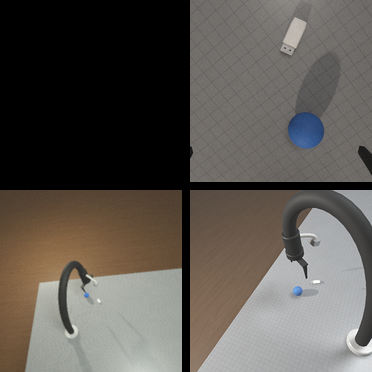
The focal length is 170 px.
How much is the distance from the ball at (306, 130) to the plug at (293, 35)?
0.101 m
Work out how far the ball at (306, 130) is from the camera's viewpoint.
0.176 m
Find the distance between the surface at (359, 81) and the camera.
0.206 m
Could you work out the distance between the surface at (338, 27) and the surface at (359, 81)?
0.067 m
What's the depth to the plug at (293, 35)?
0.186 m
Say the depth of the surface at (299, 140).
0.179 m
